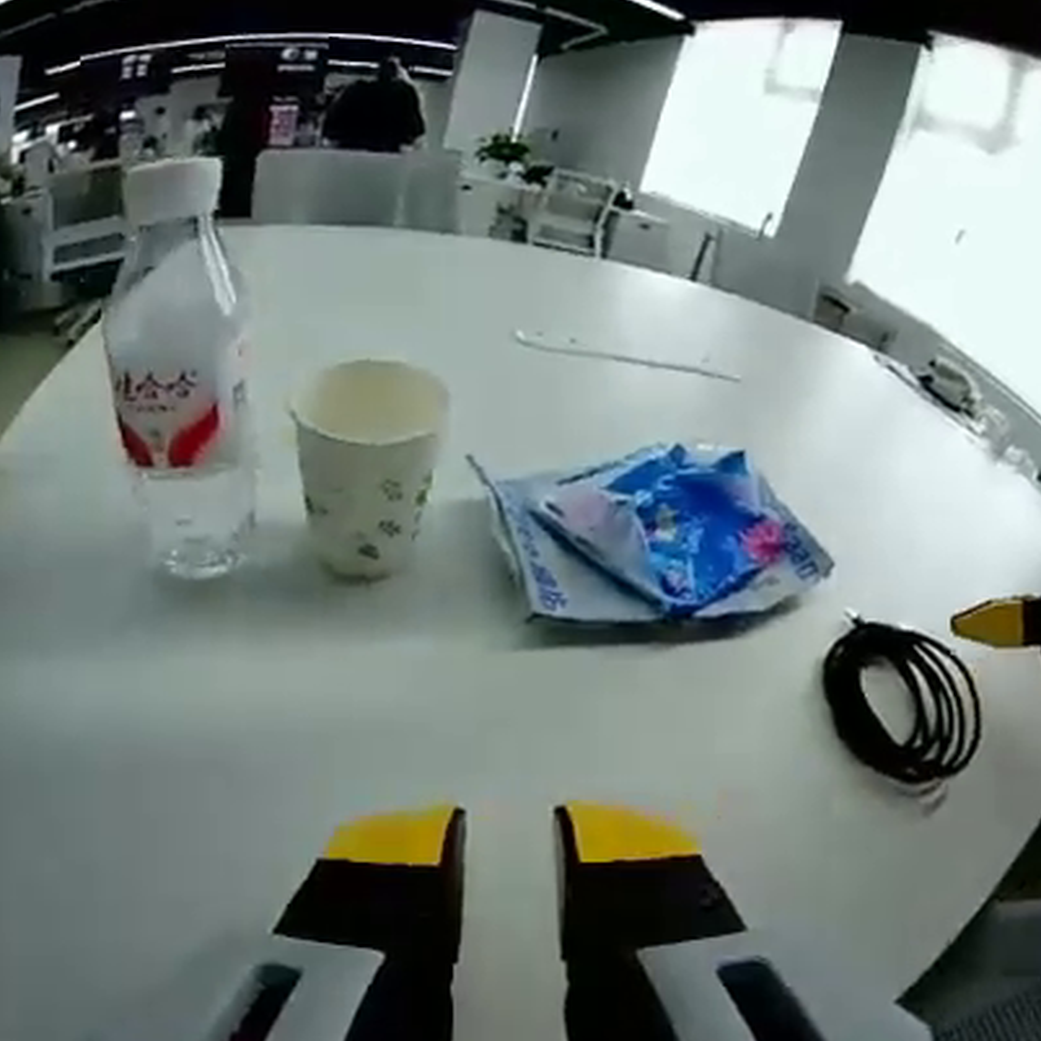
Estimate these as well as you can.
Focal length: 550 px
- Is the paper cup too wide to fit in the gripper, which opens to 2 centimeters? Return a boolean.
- true
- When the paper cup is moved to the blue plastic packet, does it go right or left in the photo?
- right
